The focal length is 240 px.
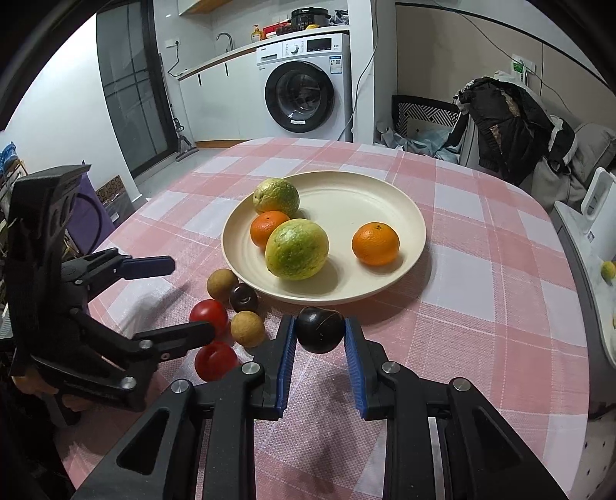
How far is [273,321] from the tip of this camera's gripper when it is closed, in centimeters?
5.8

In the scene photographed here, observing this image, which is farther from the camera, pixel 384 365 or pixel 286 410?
pixel 286 410

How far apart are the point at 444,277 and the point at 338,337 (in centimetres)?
13.1

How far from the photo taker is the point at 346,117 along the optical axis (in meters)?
1.206

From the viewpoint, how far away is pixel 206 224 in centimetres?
26.9

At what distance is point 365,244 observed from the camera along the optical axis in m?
0.184

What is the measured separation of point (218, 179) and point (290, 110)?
1283 millimetres

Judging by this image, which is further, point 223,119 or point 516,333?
point 223,119

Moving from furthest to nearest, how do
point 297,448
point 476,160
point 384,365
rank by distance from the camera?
point 476,160 > point 297,448 > point 384,365

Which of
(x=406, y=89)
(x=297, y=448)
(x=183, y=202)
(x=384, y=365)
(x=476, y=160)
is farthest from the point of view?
(x=406, y=89)

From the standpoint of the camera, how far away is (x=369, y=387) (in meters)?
0.070

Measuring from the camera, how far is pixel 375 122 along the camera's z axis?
122.3 centimetres

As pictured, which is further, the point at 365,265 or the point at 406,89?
the point at 406,89

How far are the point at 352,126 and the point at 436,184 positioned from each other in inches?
48.94

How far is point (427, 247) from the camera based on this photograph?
0.217 m

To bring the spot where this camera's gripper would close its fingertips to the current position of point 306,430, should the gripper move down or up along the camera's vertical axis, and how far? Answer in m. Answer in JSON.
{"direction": "down", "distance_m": 0.065}

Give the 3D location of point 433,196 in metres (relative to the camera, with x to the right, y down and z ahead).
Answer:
(0.153, -0.092, 0.280)

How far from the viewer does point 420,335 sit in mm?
157

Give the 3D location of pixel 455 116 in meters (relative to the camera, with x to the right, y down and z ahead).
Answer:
(0.962, -1.047, 1.207)

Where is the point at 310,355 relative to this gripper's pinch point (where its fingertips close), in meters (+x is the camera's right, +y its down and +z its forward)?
(-0.007, 0.026, 0.026)

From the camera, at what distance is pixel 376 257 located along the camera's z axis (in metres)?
0.184

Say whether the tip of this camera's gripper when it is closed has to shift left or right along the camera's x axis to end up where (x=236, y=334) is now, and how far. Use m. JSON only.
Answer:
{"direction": "left", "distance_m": 0.057}

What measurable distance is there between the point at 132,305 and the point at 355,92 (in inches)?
57.93

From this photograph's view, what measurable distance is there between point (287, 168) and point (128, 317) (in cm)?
30.6

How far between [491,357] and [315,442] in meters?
0.141

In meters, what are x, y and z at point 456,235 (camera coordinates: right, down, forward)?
(0.150, -0.032, 0.227)

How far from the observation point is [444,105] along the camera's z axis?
1.197 meters
